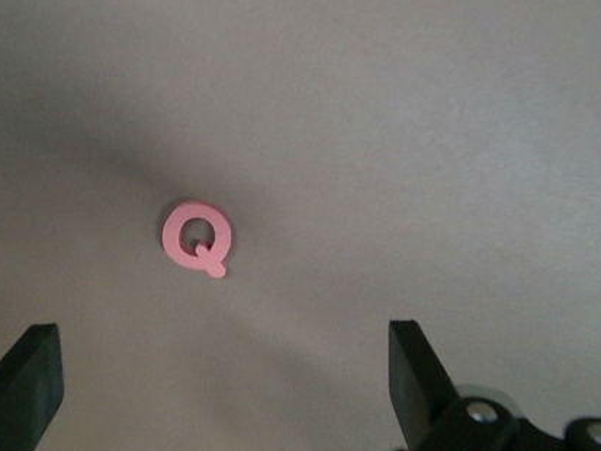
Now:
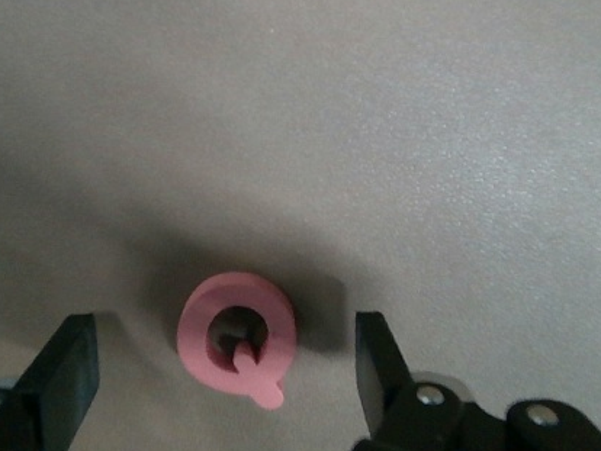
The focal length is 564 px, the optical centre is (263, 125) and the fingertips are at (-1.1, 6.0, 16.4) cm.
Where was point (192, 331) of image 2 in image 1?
[168, 231]
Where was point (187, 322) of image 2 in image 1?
[165, 226]
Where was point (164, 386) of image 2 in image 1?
[150, 261]
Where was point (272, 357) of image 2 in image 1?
[218, 246]
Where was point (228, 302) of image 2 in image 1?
[190, 216]
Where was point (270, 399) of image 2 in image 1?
[217, 271]
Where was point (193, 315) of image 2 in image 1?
[168, 222]
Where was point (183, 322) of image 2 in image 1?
[162, 226]
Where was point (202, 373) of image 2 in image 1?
[175, 257]
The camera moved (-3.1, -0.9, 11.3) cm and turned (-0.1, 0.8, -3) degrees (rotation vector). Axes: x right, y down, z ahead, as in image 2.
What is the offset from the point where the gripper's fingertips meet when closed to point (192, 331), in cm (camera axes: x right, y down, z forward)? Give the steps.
Match in image 1: (168, 231)
Lens distortion: small
With the camera's turn undone = (168, 231) rotated by (0.1, -0.8, 3) degrees = (155, 225)
Shift in y = 225 − 331 = -106 px
Pixels from centre = 225 − 125 = 100 px
Depth = (focal length × move down − pixels from centre × move ahead) ÷ shift = (564 × (-0.9) − 100 × 11.3) ÷ (-106) = (-507.6 − 1130) ÷ (-106) = -1637.6 ÷ (-106) = 15.4 cm
Right of the camera = (x − centre x) × depth ÷ focal length = (192 − 263) × 15.4 ÷ 564 = -1.9 cm
Down from the camera = (y − centre y) × depth ÷ focal length = (331 − 125) × 15.4 ÷ 564 = 5.6 cm
From the fingertips = (right, down, depth) − fingertips = (-1.9, 5.6, 15.4) − (-1.1, 6.0, 16.4) = (-0.8, -0.4, -1.0) cm
Between the fingers? yes
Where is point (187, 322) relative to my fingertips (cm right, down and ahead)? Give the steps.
Match in image 1: (165, 226)
Lens distortion: small
With the camera's turn undone = (165, 226) rotated by (0.1, -0.8, 3) degrees = (152, 220)
Shift in y = 220 − 322 = -102 px
Pixels from centre = 220 − 125 = 95 px
Depth = (focal length × move down − pixels from centre × move ahead) ÷ shift = (564 × (-0.9) − 95 × 11.3) ÷ (-102) = (-507.6 − 1073.5) ÷ (-102) = -1581.1 ÷ (-102) = 15.5 cm
Right of the camera = (x − centre x) × depth ÷ focal length = (187 − 263) × 15.5 ÷ 564 = -2.1 cm
Down from the camera = (y − centre y) × depth ÷ focal length = (322 − 125) × 15.5 ÷ 564 = 5.4 cm
From the fingertips = (right, down, depth) − fingertips = (-2.1, 5.4, 15.5) − (-1.1, 6.0, 16.4) = (-1.0, -0.6, -0.9) cm
Between the fingers? yes
